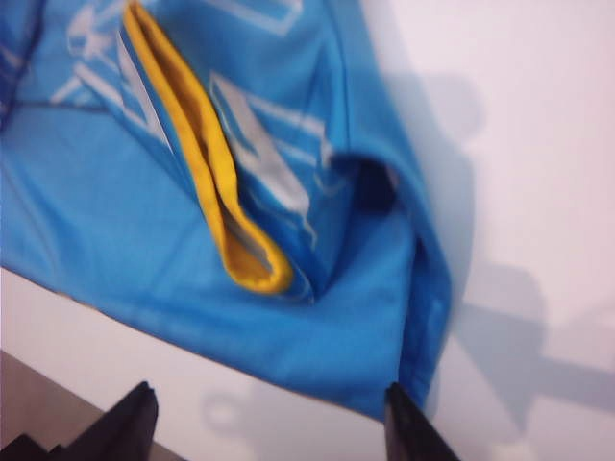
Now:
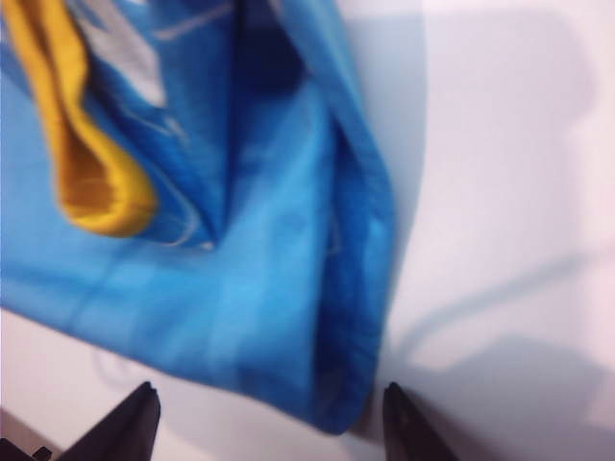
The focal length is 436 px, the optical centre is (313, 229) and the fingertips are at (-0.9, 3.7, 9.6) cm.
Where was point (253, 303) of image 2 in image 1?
[349, 343]
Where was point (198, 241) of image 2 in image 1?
[308, 298]
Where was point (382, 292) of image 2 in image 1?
[437, 346]
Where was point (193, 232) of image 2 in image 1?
[307, 293]
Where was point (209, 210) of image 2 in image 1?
[318, 280]
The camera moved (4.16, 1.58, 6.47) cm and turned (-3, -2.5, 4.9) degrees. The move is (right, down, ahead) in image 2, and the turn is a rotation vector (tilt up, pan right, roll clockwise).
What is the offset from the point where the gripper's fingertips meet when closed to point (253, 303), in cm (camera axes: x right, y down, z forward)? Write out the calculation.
In image 1: (349, 343)
Lens distortion: small
Without the rotation = (349, 343) rotated by (3, 2.5, -4.9) degrees = (376, 315)
Parallax in x = 376 - 253 = 123 px
Pixels from centre = 376 - 313 = 63 px
Depth = (focal length × move right - pixels from centre × move ahead) / parallax = (436 × 4.16 - 63 × 6.47) / 123 = (1813.76 - 407.61) / 123 = 1406.15 / 123 = 11.4 cm
Right of the camera = (x - centre x) × depth / focal length = (253 - 313) × 11.4 / 436 = -1.6 cm
Down from the camera = (y - centre y) × depth / focal length = (303 - 229) × 11.4 / 436 = 1.9 cm
From the fingertips = (right, down, depth) - fingertips = (-1.6, 1.9, 11.4) - (-0.9, 3.7, 9.6) = (-0.7, -1.8, 1.8) cm
If I closed now, would that point be between the fingertips? no
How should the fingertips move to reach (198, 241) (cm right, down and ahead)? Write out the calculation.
In image 1: (308, 298)
Lens distortion: small
Without the rotation = (308, 298) rotated by (3, 2.5, -4.9) degrees = (332, 274)
Parallax in x = 332 - 198 = 134 px
Pixels from centre = 332 - 313 = 19 px
Depth = (focal length × move right - pixels from centre × move ahead) / parallax = (436 × 4.16 - 19 × 6.47) / 134 = (1813.76 - 122.93) / 134 = 1690.83 / 134 = 12.6 cm
Right of the camera = (x - centre x) × depth / focal length = (198 - 313) × 12.6 / 436 = -3.3 cm
Down from the camera = (y - centre y) × depth / focal length = (241 - 229) × 12.6 / 436 = 0.3 cm
From the fingertips = (right, down, depth) - fingertips = (-3.3, 0.3, 12.6) - (-0.9, 3.7, 9.6) = (-2.4, -3.4, 3.0) cm
If I closed now, would that point be between the fingertips? no
